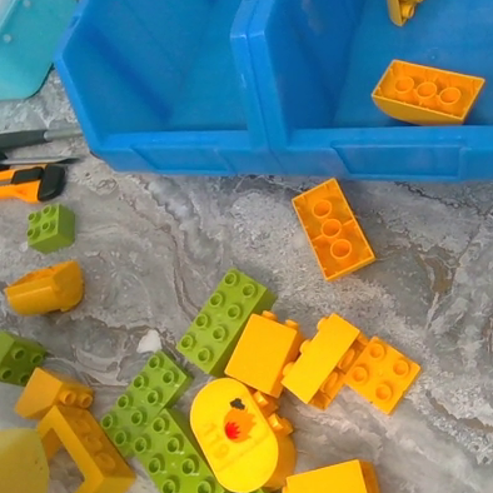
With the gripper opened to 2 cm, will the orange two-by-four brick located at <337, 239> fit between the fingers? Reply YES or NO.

NO

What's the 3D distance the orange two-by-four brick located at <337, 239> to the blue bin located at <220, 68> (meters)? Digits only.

0.220

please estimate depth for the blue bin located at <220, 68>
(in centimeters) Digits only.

42.7

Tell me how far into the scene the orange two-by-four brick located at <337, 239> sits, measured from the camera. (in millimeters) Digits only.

298

